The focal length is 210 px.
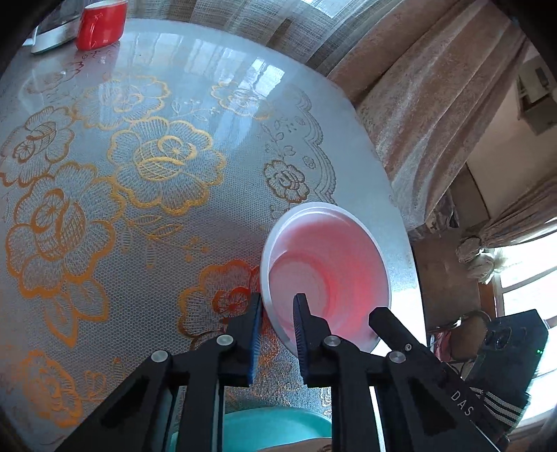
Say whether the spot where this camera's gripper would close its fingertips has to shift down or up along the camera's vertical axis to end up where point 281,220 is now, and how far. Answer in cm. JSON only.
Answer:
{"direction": "up", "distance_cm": 4.8}

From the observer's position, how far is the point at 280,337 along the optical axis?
10.9 centimetres

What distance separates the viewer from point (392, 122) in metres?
0.568

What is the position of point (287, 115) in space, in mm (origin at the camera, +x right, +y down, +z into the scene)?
(15, -190, 278)

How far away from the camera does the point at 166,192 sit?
15.2 centimetres

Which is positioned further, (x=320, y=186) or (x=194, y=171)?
(x=320, y=186)

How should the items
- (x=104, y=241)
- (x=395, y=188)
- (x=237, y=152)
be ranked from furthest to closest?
(x=395, y=188) > (x=237, y=152) > (x=104, y=241)

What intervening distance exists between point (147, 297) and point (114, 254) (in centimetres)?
3.8

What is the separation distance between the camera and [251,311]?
101 millimetres

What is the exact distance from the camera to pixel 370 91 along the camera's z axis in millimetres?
587

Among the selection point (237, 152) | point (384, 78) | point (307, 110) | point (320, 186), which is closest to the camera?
point (237, 152)

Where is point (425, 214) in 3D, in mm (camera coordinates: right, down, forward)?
(944, -185, 1117)

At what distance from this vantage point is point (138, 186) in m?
0.139

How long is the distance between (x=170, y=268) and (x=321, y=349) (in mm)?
113

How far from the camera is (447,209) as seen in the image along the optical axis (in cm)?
137.4

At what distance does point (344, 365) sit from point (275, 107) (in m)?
0.321

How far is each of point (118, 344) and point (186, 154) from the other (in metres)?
0.165

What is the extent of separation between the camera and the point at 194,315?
13.4 cm

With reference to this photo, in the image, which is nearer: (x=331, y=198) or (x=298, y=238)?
(x=298, y=238)

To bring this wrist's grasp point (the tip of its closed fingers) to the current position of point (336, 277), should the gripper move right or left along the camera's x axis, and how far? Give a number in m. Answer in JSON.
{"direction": "right", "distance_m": 0.054}

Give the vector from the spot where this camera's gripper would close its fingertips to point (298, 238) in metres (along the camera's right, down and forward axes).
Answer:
(0.018, -0.038, 0.047)

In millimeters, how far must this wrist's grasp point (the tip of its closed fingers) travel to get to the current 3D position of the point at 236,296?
39

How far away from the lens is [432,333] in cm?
125.5

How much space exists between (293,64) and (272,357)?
23.57 inches

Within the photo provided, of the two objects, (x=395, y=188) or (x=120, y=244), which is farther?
(x=395, y=188)

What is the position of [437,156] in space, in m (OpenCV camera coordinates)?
(0.750, -0.405, 0.734)

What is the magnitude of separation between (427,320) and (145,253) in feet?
7.444
